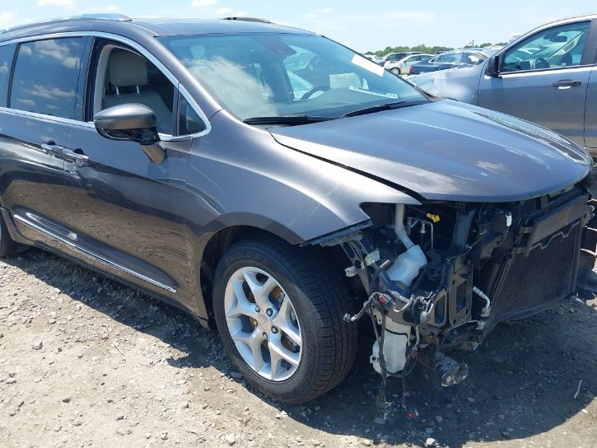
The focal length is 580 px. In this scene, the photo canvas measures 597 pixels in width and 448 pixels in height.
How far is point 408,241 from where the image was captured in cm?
246

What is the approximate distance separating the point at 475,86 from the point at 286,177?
5.22 meters

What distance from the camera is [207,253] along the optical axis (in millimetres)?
2981

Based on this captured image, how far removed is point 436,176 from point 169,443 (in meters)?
1.70

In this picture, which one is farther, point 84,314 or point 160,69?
point 84,314

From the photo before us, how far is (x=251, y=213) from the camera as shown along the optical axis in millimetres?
2604

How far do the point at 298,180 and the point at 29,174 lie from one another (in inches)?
96.3

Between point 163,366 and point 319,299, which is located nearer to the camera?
point 319,299

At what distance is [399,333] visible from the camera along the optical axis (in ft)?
8.03

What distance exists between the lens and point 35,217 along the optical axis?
4.21 meters

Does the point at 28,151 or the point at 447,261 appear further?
the point at 28,151

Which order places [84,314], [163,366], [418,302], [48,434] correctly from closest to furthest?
[418,302] < [48,434] < [163,366] < [84,314]

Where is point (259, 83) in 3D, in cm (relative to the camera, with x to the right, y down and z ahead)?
(-22, -78, 319)

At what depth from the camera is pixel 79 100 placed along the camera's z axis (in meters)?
3.59

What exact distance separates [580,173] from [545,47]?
431 cm

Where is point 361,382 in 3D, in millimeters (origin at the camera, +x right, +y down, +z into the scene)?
(322, 816, 3003)

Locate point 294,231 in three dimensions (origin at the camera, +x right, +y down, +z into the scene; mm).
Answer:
(-18, 33, 2463)

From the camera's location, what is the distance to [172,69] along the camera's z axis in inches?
121

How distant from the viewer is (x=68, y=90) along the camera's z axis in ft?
12.1

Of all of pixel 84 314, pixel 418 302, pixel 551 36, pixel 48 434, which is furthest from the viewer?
pixel 551 36

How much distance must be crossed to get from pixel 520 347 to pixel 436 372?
0.59m

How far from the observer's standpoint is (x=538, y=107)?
6.46m

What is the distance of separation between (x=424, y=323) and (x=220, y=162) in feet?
3.97
